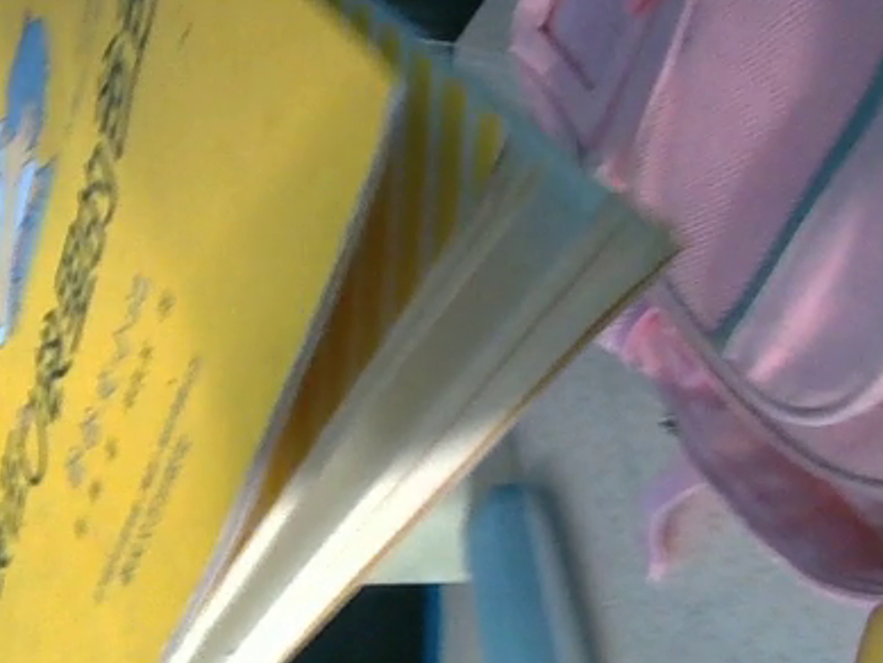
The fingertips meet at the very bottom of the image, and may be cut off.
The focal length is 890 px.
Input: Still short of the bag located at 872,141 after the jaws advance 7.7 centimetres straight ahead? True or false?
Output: true
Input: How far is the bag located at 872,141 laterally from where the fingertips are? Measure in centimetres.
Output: right by 11.2
